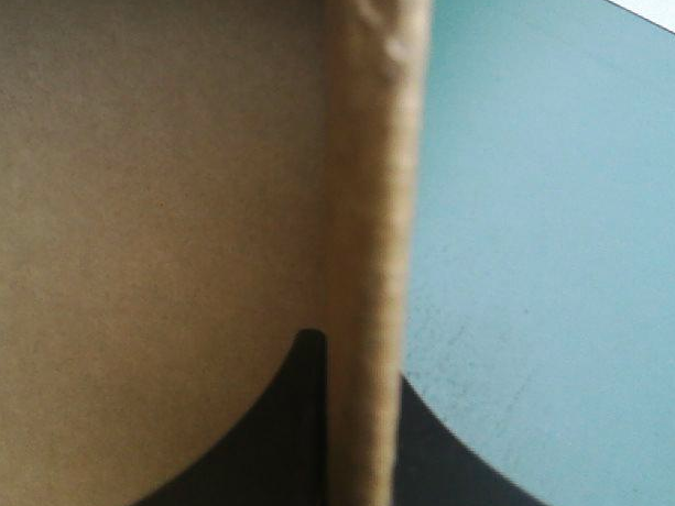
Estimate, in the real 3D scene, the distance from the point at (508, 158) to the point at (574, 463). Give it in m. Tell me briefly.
Somewhere around 0.186 m.
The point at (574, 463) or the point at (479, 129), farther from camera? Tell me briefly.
The more distant is the point at (479, 129).
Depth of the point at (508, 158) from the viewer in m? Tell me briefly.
0.359 m from the camera.
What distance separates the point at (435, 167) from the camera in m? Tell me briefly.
It's about 0.355 m away.
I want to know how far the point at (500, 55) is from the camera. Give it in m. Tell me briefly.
About 0.383 m from the camera.
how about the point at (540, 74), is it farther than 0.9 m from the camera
Nope
